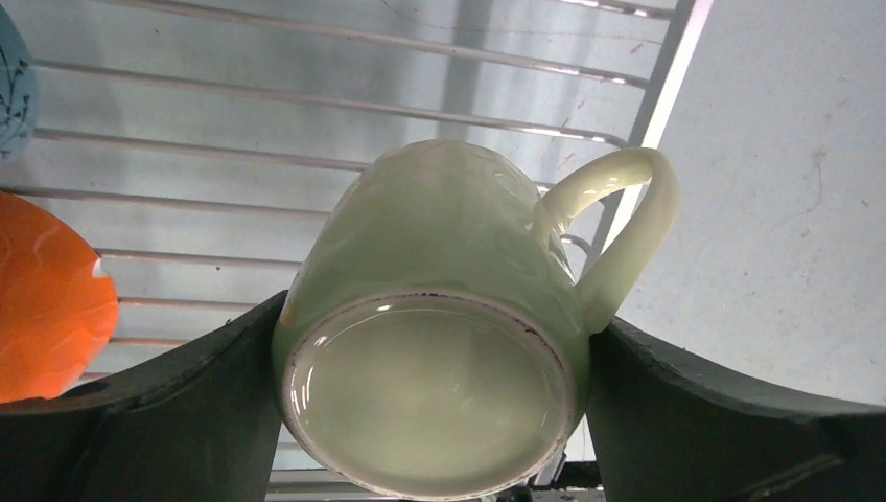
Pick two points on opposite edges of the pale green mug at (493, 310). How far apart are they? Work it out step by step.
Real span ≈ 7.0 cm
Endpoints: (323, 231), (589, 356)
Span in pixels = √((589 - 323)² + (356 - 231)²) = 294 px
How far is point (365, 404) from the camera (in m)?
0.104
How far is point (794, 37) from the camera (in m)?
0.219
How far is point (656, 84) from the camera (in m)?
0.158
